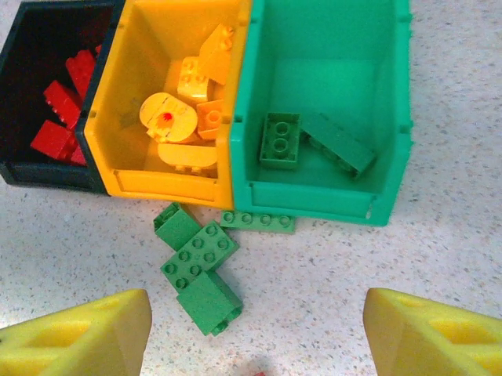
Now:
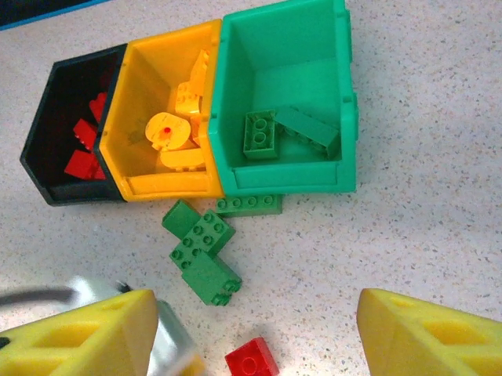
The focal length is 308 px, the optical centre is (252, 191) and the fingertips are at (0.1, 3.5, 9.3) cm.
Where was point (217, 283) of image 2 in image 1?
[219, 312]
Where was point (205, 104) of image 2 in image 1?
[227, 100]
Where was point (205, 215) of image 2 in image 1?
[207, 227]
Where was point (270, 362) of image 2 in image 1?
out of view
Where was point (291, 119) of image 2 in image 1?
[320, 129]
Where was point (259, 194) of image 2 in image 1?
[275, 214]
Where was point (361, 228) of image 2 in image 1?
[381, 264]
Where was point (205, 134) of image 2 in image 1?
[225, 139]
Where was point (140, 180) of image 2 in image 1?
[131, 176]
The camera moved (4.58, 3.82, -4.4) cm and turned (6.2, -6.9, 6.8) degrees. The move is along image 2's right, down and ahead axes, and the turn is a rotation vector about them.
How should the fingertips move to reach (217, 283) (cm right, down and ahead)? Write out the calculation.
Same point in image 1: (219, 312)
Lens distortion: small
Without the rotation = (219, 312) rotated by (-6.2, 6.9, -6.8) degrees = (273, 353)
Disparity in y = 353 - 283 = 70 px
Pixels from centre = 353 - 191 = 162 px
Depth = (focal length * move down - pixels from centre * move ahead) / disparity = (308 * 3.82 - 162 * (-4.4)) / 70 = (1176.56 - (-712.8)) / 70 = 1889.36 / 70 = 27.0 cm
Right of the camera = (x - centre x) * depth / focal length = (217 - 252) * 27.0 / 308 = -3.1 cm
Down from the camera = (y - centre y) * depth / focal length = (283 - 191) * 27.0 / 308 = 8.1 cm
Offset = (right, down, depth) - fingertips = (-3.1, 8.1, 27.0) - (0.1, 3.5, 9.3) = (-3.2, 4.6, 17.7) cm
Between the fingers? no
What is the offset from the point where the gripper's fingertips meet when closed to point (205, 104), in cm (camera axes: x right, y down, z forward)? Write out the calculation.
Same point in image 1: (227, 100)
Lens distortion: small
Without the rotation = (227, 100) rotated by (-6.2, 6.9, -6.8) degrees = (256, 137)
Disparity in x = 256 - 205 = 51 px
Pixels from centre = 256 - 252 = 4 px
Depth = (focal length * move right - pixels from centre * move ahead) / disparity = (308 * 4.58 - 4 * (-4.4)) / 51 = (1410.64 - (-17.6)) / 51 = 1428.24 / 51 = 28.0 cm
Right of the camera = (x - centre x) * depth / focal length = (205 - 252) * 28.0 / 308 = -4.3 cm
Down from the camera = (y - centre y) * depth / focal length = (104 - 191) * 28.0 / 308 = -7.9 cm
Offset = (right, down, depth) - fingertips = (-4.3, -7.9, 28.0) - (0.1, 3.5, 9.3) = (-4.4, -11.4, 18.7) cm
Between the fingers? no
